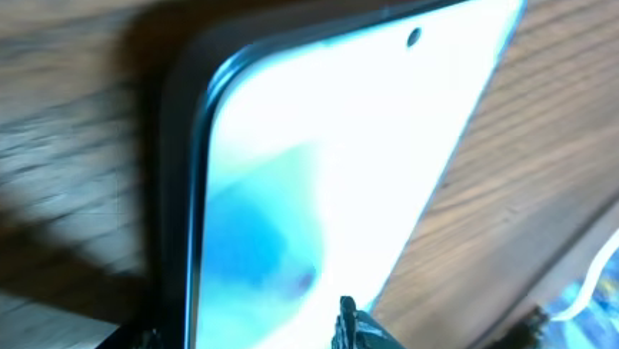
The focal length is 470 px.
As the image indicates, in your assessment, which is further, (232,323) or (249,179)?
(232,323)

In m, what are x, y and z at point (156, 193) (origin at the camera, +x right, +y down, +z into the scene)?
(-0.025, 0.003, 0.073)

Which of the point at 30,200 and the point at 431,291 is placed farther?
the point at 431,291

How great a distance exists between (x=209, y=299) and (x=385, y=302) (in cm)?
12.2

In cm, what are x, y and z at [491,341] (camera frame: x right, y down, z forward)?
(19.0, 17.6, 51.9)

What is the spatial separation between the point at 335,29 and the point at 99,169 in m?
0.038

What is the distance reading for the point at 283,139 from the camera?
0.227 ft

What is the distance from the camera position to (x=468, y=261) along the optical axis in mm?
235

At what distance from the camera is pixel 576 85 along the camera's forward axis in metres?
0.172

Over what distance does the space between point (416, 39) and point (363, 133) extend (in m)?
0.018

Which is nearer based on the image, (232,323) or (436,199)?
(232,323)

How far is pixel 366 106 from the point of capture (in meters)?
0.080

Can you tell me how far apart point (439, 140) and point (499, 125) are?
0.046 m

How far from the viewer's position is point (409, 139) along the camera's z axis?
100mm

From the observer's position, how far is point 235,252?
3.13 inches

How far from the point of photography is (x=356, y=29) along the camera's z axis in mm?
66

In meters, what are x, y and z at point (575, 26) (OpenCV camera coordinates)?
(0.074, -0.042, 0.138)

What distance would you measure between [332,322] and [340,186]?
66mm

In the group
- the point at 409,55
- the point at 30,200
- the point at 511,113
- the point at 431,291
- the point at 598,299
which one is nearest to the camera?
the point at 30,200

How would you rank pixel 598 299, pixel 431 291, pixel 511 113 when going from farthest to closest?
1. pixel 598 299
2. pixel 431 291
3. pixel 511 113

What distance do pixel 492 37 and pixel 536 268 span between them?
1.130 feet

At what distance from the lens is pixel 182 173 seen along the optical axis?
0.063 meters

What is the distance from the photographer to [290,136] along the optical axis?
2.75 inches
